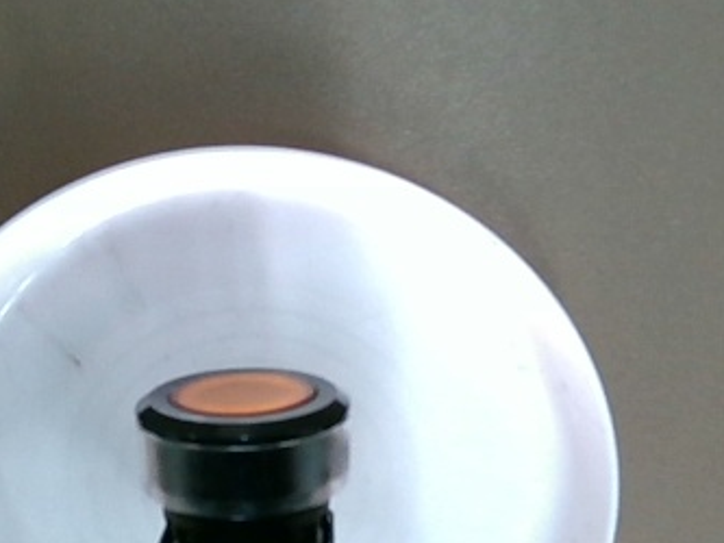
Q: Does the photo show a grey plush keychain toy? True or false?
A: false
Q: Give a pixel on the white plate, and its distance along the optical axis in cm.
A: x=485, y=376, 21 cm
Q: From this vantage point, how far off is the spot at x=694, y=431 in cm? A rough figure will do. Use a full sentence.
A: The distance from the camera to the spot at x=694, y=431 is 23 cm.
